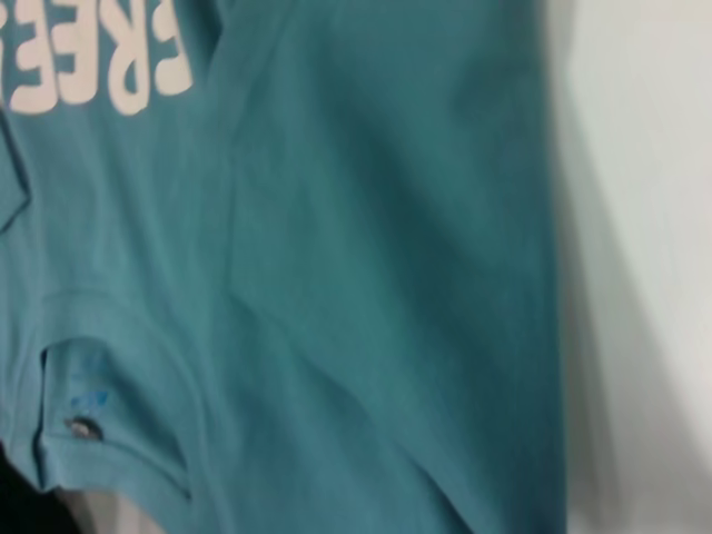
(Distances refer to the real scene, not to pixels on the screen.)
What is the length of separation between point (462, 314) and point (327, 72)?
8.9cm

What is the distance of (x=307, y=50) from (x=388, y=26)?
0.029 m

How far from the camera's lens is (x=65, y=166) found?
13.00 inches

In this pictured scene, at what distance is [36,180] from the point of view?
13.55 inches

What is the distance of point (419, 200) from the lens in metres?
0.214

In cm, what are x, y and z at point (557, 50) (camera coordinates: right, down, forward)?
(5.4, -6.1, 18.8)

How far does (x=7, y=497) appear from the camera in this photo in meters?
0.801

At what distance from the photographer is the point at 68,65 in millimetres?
312

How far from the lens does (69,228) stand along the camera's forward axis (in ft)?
1.092

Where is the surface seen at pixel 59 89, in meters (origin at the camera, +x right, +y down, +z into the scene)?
(-0.143, -0.085, 0.320)

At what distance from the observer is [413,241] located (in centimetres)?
21.4

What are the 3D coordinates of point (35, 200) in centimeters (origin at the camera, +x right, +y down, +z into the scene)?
(-16.7, -3.6, 34.6)

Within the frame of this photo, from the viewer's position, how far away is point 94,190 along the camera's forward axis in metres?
0.313

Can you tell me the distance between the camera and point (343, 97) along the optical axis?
21.6cm
